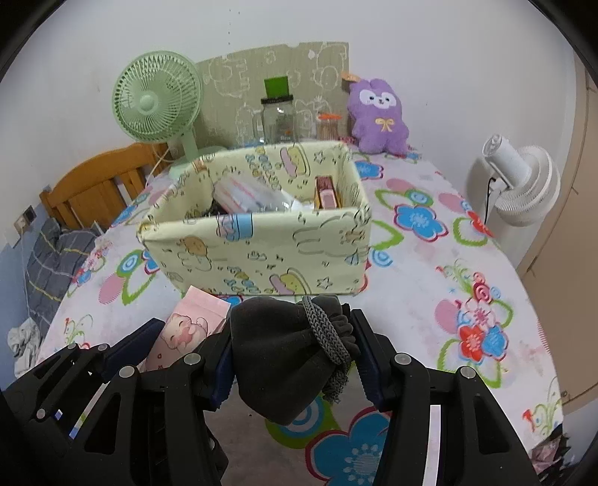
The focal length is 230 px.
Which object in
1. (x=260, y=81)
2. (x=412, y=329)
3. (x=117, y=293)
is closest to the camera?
(x=412, y=329)

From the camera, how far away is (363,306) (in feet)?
0.67

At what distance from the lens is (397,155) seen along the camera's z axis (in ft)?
1.48

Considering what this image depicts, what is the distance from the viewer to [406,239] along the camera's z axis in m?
0.26

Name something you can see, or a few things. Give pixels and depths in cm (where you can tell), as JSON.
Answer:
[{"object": "box", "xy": [261, 254], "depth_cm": 17.6}, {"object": "plastic-wrapped pack", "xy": [254, 197], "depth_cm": 19.9}, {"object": "purple plush", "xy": [379, 116], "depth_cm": 41.6}, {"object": "white fan", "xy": [519, 183]}, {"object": "dark grey drawstring pouch", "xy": [283, 354], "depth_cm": 8.3}]

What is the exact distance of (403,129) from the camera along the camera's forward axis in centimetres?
42.6

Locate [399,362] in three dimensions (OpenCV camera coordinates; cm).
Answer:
(3.7, 3.9, 7.2)

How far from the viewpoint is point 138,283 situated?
0.25 meters

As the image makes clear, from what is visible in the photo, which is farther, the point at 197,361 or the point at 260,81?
the point at 260,81

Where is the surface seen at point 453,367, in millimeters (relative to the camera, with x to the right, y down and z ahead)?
(134, 95, 146)

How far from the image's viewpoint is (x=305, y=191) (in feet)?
0.94

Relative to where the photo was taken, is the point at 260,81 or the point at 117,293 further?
the point at 260,81

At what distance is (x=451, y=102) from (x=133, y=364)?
2.703ft

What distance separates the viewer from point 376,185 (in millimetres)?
356

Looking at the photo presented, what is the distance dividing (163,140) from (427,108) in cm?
68.5

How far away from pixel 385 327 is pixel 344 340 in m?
0.12

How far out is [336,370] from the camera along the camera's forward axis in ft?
0.28

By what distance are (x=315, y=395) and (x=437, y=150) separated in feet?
2.46
